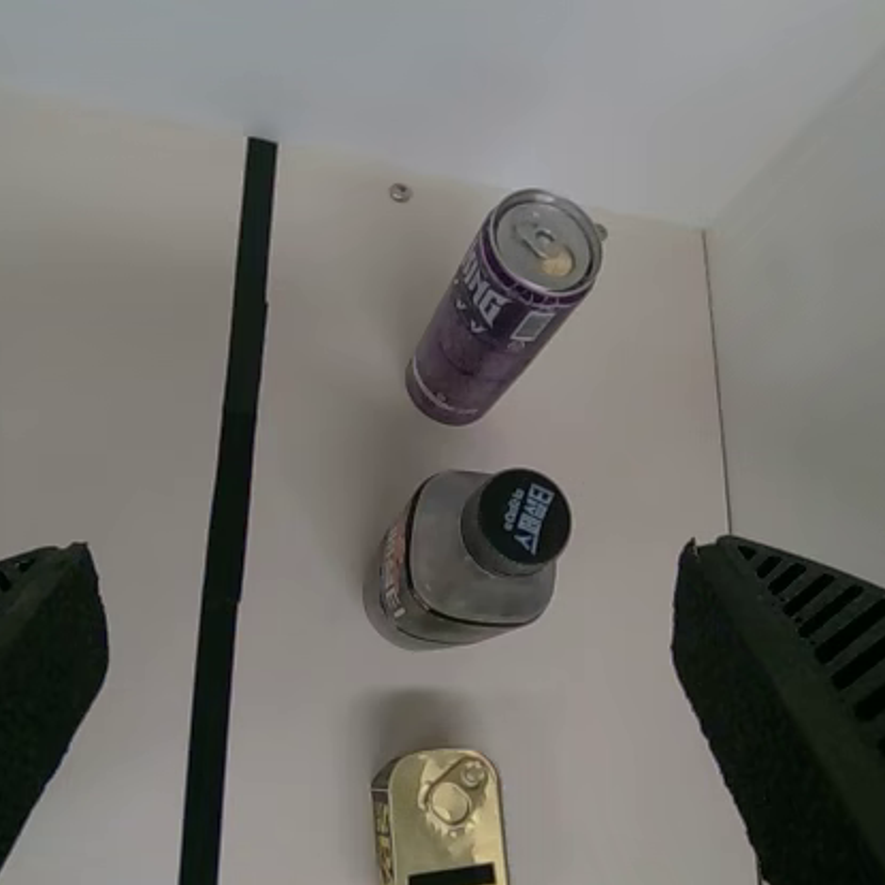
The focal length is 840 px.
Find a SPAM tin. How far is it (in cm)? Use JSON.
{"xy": [451, 866], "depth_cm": 38.7}
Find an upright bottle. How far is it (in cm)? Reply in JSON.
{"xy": [459, 568], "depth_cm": 33.8}
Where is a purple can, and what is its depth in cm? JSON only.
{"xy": [502, 308], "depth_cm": 38.2}
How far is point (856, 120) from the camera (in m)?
0.467
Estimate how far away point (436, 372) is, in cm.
46.0
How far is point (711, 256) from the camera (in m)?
0.595
